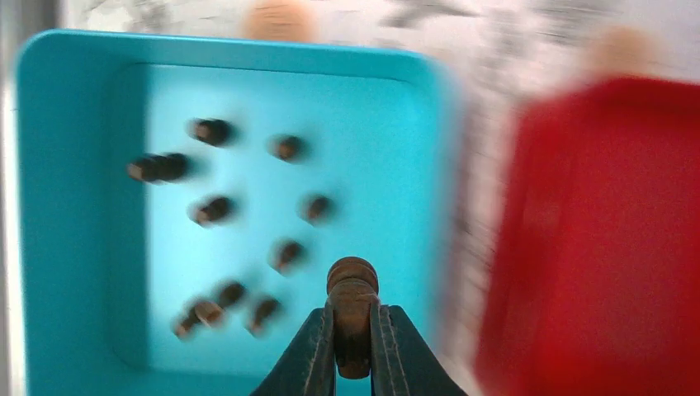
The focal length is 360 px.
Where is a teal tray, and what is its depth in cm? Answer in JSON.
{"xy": [122, 259], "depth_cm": 21.1}
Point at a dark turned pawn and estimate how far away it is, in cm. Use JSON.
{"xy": [212, 129], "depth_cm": 18.0}
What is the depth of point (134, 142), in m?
0.203
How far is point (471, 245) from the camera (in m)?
0.213
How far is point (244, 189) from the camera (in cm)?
20.7
